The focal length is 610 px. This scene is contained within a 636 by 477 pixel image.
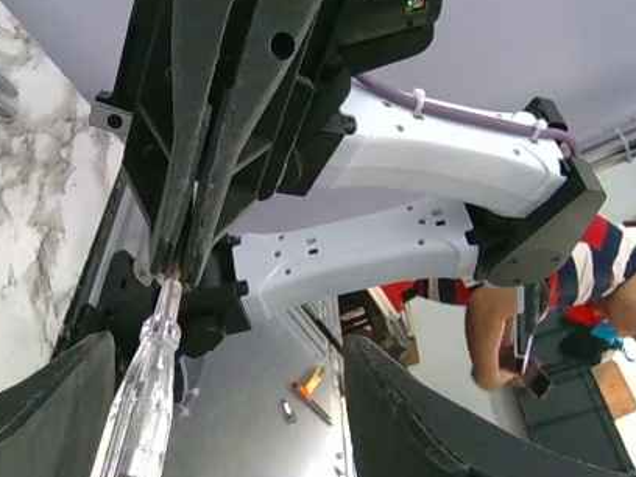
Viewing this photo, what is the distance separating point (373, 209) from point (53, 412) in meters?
0.770

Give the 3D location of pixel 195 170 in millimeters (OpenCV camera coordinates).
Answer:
(-36, -20, 179)

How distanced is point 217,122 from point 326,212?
677mm

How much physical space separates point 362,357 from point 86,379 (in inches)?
2.20

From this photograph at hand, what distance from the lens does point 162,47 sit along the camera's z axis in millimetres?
212

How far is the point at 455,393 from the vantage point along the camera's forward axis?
8.815 feet

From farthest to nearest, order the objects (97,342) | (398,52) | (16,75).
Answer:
(16,75)
(398,52)
(97,342)

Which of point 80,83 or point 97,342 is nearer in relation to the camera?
point 97,342

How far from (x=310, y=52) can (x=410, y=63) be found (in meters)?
0.506

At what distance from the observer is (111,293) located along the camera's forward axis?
0.575m

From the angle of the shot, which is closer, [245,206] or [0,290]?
[245,206]

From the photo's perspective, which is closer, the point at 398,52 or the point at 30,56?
the point at 398,52

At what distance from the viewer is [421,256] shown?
1.632ft

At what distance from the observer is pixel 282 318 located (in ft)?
3.143

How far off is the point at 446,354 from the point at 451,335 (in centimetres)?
9.9

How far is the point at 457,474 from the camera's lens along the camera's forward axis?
0.067 m

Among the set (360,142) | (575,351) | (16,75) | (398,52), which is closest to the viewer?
(398,52)

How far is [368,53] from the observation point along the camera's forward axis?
1.049 feet

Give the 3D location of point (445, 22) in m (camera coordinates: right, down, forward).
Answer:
(0.136, -0.233, 0.689)

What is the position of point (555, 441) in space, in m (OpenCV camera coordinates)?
(0.886, 0.764, 2.336)

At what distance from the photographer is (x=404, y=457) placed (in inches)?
3.44

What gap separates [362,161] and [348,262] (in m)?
0.137

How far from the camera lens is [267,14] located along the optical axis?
194 mm
